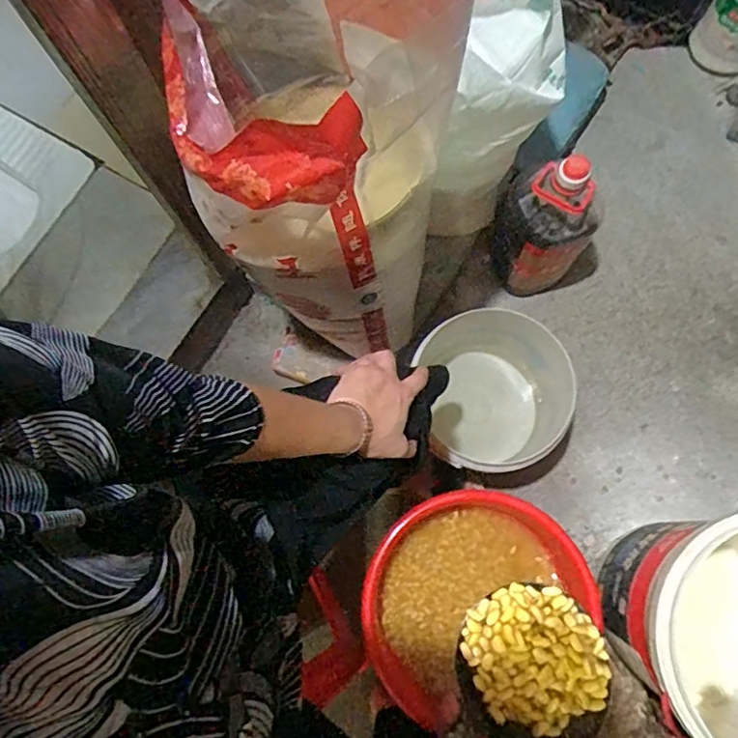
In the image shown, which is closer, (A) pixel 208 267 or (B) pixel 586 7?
(A) pixel 208 267

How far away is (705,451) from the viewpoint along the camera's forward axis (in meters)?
1.13

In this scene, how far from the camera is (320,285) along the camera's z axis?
80.8 centimetres

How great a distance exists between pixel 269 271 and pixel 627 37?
1.11 metres

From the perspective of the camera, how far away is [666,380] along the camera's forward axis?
3.855 feet

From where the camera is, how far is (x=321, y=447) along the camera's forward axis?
54.7cm

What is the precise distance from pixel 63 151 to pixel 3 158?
0.18 meters

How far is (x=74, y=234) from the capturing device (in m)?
1.26

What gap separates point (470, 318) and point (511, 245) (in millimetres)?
156

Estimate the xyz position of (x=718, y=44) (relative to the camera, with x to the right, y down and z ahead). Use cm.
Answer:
(78.0, -72.4, 128.4)

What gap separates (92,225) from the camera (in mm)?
1244

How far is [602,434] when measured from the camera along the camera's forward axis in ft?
3.74

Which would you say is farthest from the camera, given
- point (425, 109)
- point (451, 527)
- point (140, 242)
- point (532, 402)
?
point (140, 242)

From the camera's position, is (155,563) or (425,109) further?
(425,109)

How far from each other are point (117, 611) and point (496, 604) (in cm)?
26.6

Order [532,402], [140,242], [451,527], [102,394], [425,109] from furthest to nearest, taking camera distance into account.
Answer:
[140,242]
[532,402]
[451,527]
[425,109]
[102,394]

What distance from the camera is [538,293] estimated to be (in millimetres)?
1237

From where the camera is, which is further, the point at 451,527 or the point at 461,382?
the point at 461,382

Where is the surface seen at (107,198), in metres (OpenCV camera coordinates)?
(-0.550, -0.359, 1.210)

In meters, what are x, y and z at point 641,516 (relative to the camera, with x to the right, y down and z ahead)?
(0.523, 0.282, 1.102)

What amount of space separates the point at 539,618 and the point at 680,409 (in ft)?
2.91

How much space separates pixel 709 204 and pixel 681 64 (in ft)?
1.15

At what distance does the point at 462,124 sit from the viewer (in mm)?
770
